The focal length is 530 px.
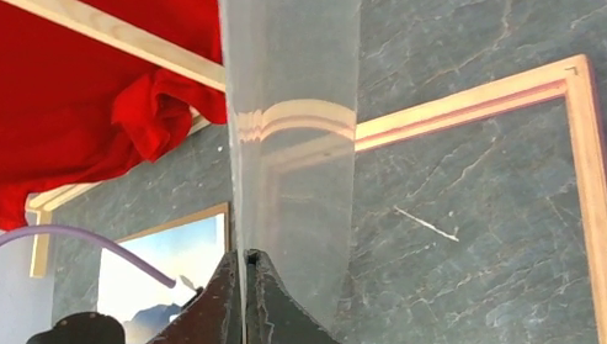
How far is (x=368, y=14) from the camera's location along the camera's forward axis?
1.876 ft

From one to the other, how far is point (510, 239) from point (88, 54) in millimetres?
478

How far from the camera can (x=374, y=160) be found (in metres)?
0.521

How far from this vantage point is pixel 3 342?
888 mm

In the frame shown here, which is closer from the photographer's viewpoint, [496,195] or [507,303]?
[507,303]

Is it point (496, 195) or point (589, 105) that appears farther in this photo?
point (496, 195)

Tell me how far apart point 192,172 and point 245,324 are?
0.637 metres

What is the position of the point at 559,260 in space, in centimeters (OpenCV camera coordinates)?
(18.2, 6.4, 39.6)

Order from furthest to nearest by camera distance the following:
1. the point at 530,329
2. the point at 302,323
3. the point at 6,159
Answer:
the point at 6,159 > the point at 530,329 > the point at 302,323

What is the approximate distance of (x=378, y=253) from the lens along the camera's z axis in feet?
1.618

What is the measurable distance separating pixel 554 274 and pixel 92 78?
523mm

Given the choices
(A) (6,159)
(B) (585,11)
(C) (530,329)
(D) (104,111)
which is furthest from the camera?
(D) (104,111)

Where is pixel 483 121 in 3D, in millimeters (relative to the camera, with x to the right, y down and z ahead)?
(147, -41, 460)

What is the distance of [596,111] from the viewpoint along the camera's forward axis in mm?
403

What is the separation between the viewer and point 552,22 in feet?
1.458

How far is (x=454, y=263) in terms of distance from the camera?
445mm

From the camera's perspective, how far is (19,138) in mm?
597

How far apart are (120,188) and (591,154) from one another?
664 millimetres

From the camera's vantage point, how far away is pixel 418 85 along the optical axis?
51.1 cm

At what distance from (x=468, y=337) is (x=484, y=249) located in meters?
0.070

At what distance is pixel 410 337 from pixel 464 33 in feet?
0.882

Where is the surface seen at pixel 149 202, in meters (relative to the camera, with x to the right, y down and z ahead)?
(-0.227, 0.046, 0.765)
